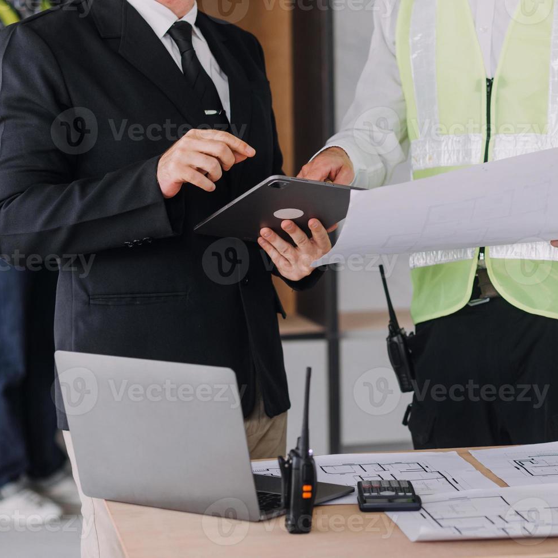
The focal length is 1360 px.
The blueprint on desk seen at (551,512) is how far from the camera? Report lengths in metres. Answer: 1.926 metres from the camera.
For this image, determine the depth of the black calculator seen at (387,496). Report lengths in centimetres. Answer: I'd say 197.6 centimetres.
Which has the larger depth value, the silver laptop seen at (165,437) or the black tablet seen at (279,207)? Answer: Farther: the black tablet
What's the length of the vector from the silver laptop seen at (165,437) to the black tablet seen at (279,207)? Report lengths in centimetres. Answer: It's about 48.9 centimetres.
